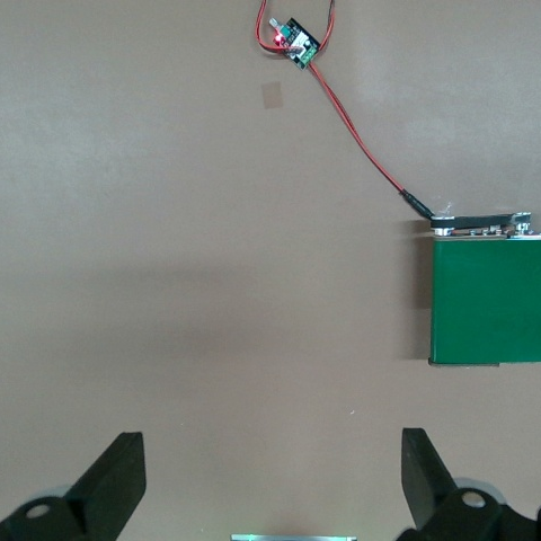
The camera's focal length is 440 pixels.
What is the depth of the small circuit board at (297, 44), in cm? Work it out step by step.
Physical span ≈ 5.2 cm
Opposite edges: (280, 27), (311, 58)
Span in the image = √((311 − 280)² + (58 − 27)²) = 44 px
Distance from the camera = focal length × physical span / span in the image = 440 × 5.2 / 44 = 52.0 cm
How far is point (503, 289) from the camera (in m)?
0.503
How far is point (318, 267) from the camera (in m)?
0.582
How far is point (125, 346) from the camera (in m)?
0.619
